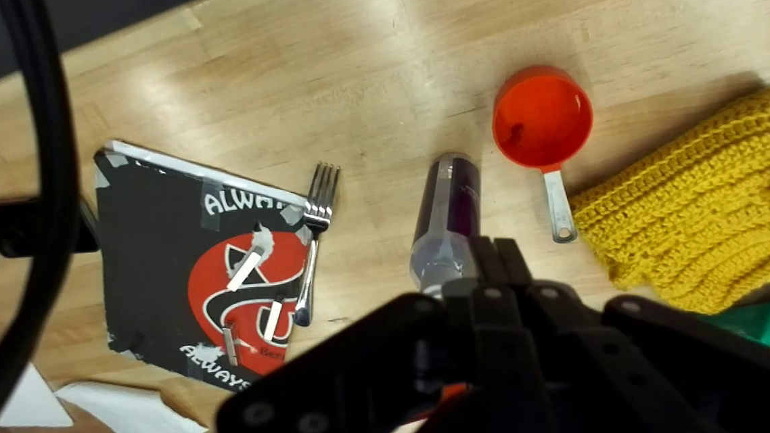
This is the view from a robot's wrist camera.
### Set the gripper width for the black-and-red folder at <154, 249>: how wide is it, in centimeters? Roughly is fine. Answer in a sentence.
The real width of the black-and-red folder at <154, 249> is roughly 22 centimeters.

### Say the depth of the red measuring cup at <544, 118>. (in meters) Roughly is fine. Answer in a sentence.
The camera is separated from the red measuring cup at <544, 118> by 0.40 meters.

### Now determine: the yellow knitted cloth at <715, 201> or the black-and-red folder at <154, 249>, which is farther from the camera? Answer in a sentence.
Of the yellow knitted cloth at <715, 201> and the black-and-red folder at <154, 249>, the camera is farther from the black-and-red folder.

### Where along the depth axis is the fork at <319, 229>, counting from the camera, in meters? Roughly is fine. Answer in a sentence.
The estimated depth of the fork at <319, 229> from the camera is 0.48 meters.

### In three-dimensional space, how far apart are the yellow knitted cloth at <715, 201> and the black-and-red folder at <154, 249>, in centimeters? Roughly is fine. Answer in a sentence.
distance from the yellow knitted cloth at <715, 201> to the black-and-red folder at <154, 249> is roughly 53 centimeters

